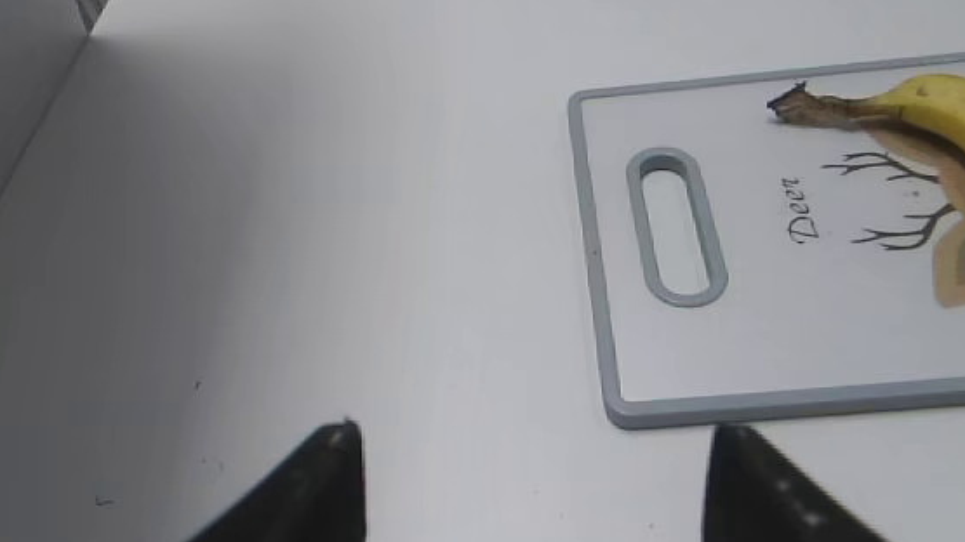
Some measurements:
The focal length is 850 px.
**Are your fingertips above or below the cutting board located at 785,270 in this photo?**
below

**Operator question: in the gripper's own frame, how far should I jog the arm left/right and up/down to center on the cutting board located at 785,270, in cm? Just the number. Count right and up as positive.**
+12.7, -7.9

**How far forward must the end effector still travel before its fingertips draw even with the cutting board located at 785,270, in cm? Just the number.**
29.1

